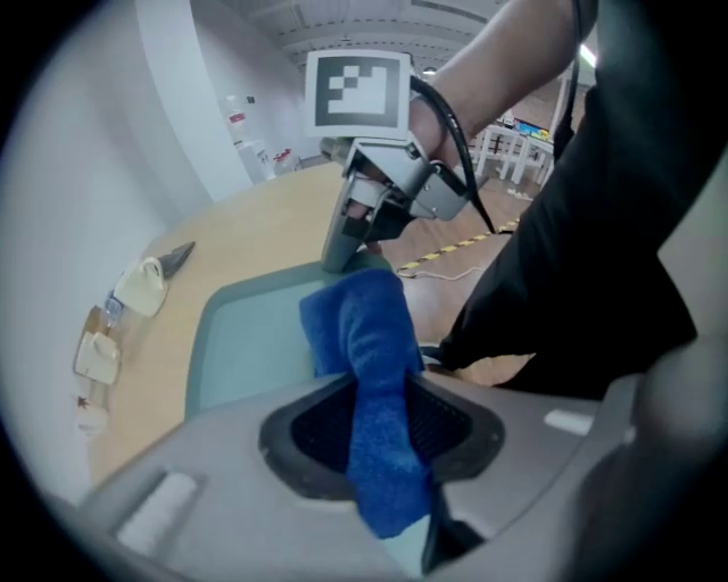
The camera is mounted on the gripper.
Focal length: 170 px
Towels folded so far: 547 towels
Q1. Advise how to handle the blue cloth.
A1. Grip it firmly; it's soft

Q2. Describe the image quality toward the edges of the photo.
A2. The edges are distorted by a wide-angle lens and darken to black at the corners.

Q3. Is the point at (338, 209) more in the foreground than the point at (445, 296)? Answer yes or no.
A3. yes

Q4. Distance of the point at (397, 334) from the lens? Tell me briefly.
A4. It's roughly 11.0 centimetres from the lens.

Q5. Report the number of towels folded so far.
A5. 547 towels

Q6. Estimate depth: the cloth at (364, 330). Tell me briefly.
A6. Depth: 10.8 centimetres.

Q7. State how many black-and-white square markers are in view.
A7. One

